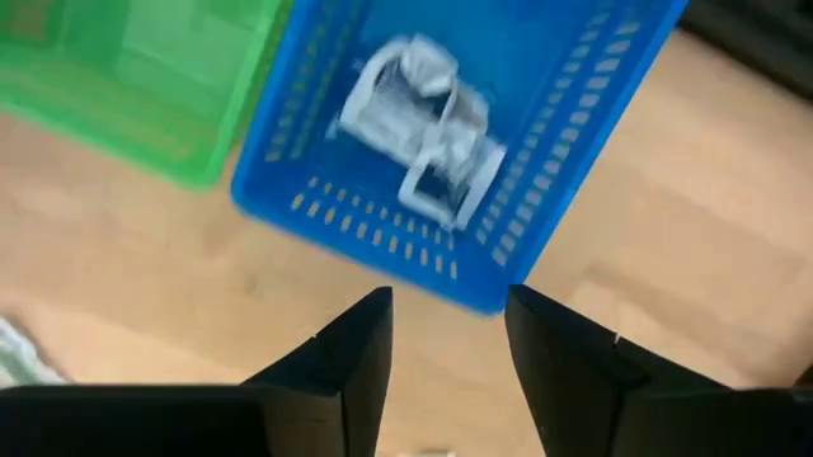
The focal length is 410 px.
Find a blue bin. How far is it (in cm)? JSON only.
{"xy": [554, 56], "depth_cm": 18.3}
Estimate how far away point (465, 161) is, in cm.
19.3
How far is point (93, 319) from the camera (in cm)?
21.8
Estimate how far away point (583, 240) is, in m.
0.21
